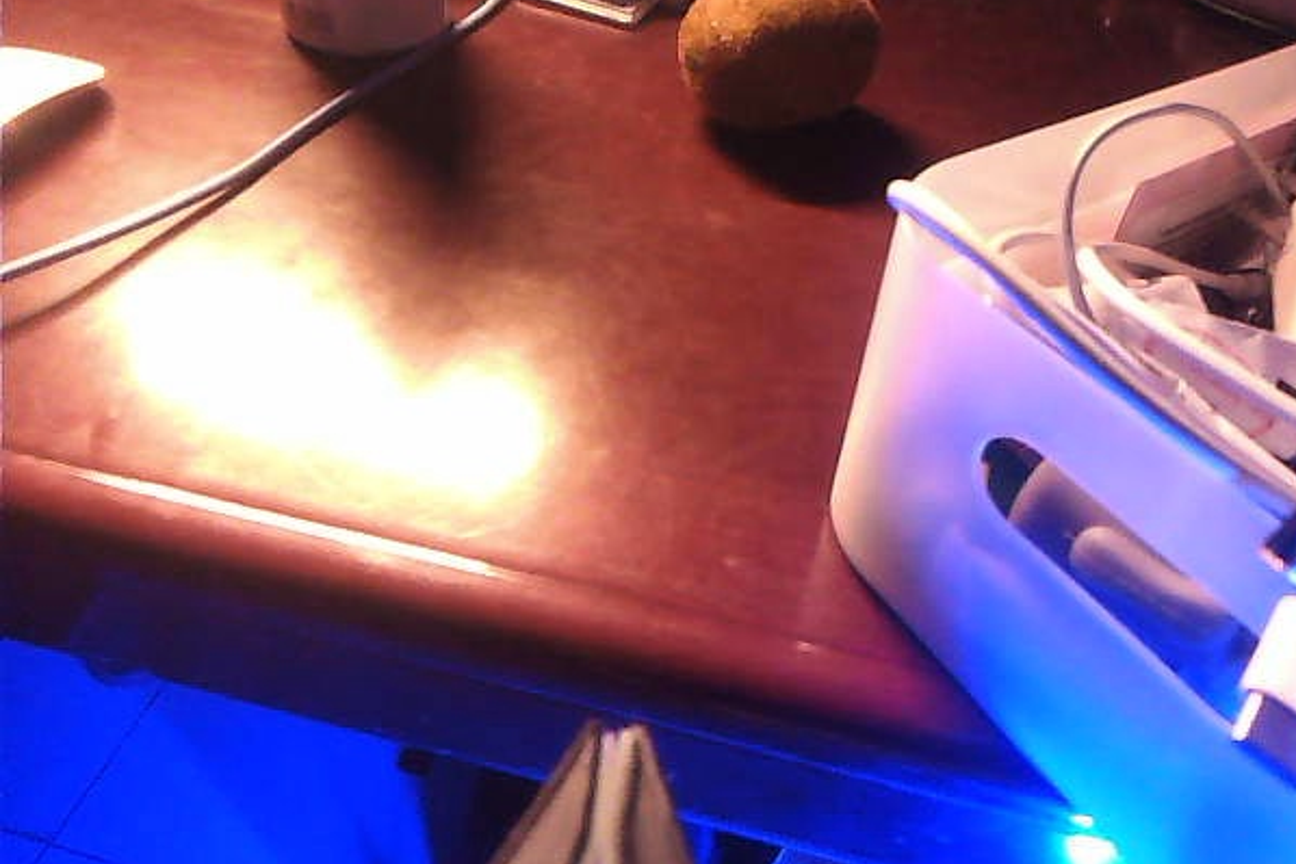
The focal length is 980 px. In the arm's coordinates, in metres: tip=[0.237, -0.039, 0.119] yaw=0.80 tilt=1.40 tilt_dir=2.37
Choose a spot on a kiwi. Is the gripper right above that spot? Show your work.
Kiwi: at (779, 44)
Where the gripper would land: below the image
Gap right in the image ≈ 0.029 m
Gap up in the image ≈ 0.274 m
Image right, in the arm's axes = (cos(yaw), sin(yaw)) = (cos(0.80), sin(0.80)) = (0.697, 0.717)
Image up, in the arm's axes = (-sin(yaw), cos(yaw)) = (-0.717, 0.697)
Move = gap right * image right + gap up * image up = 0.029 * (0.697, 0.717) + 0.274 * (-0.717, 0.697) = (-0.176, 0.212) m
Target = tip + move = (0.237, -0.039) + (-0.176, 0.212) = (0.061, 0.173) m
Length of the move = sqrt((-0.176)^2 + 0.212^2) = 0.276 m
Lined up (within 0.02 m)? 0.276 >= 0.02, so no
